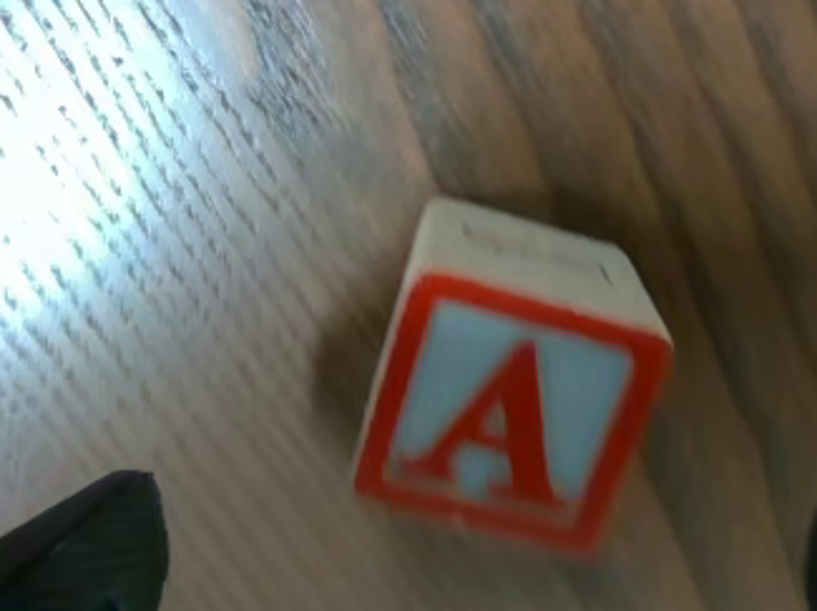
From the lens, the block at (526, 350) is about 89 millimeters away.
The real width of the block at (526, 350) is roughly 31 millimeters.
